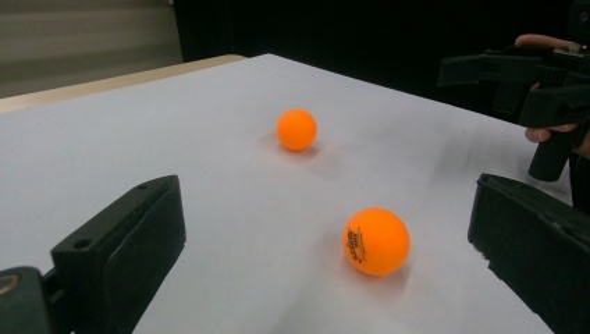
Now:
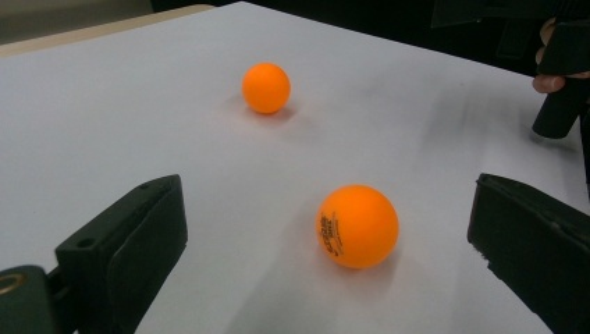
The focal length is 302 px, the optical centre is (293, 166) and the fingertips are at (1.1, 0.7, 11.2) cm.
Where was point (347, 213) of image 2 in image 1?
[369, 227]
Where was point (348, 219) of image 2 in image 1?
[370, 232]
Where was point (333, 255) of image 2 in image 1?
[357, 262]
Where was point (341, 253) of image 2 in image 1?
[364, 260]
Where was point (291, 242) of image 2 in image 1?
[320, 254]
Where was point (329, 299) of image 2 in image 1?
[352, 300]
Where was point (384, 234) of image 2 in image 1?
[399, 246]
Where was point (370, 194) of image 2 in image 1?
[387, 214]
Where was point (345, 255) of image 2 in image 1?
[367, 262]
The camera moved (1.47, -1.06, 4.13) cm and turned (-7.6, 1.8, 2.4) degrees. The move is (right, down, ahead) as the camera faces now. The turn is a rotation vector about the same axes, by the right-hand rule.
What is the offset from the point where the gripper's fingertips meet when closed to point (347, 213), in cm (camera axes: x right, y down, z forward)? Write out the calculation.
In image 1: (369, 227)
Lens distortion: small
Without the rotation = (369, 227) rotated by (7.6, -1.8, -2.4) degrees = (359, 183)
Parallax in y = 183 − 213 = -30 px
Pixels from centre = 183 − 166 = 17 px
Depth = (focal length × move down − pixels from centre × move ahead) / parallax = (302 × (-1.06) − 17 × 4.13) / (-30) = (-320.12 − 70.21) / (-30) = -390.33 / (-30) = 13.0 cm
Right of the camera = (x − centre x) × depth / focal length = (347 − 293) × 13.0 / 302 = 2.3 cm
Down from the camera = (y − centre y) × depth / focal length = (213 − 166) × 13.0 / 302 = 2.0 cm
From the fingertips = (right, down, depth) − fingertips = (2.3, 2.0, 13.0) − (1.1, 0.7, 11.2) = (1.2, 1.3, 1.8) cm
If I closed now, would that point be between the fingertips? no
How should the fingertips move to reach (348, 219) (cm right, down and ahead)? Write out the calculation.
In image 1: (370, 232)
Lens distortion: small
Without the rotation = (370, 232) rotated by (7.6, -1.8, -2.4) degrees = (360, 188)
Parallax in y = 188 − 219 = -31 px
Pixels from centre = 188 − 166 = 22 px
Depth = (focal length × move down − pixels from centre × move ahead) / parallax = (302 × (-1.06) − 22 × 4.13) / (-31) = (-320.12 − 90.86) / (-31) = -410.98 / (-31) = 13.3 cm
Right of the camera = (x − centre x) × depth / focal length = (348 − 293) × 13.3 / 302 = 2.4 cm
Down from the camera = (y − centre y) × depth / focal length = (219 − 166) × 13.3 / 302 = 2.3 cm
From the fingertips = (right, down, depth) − fingertips = (2.4, 2.3, 13.3) − (1.1, 0.7, 11.2) = (1.3, 1.6, 2.1) cm
If I closed now, would that point be between the fingertips? no
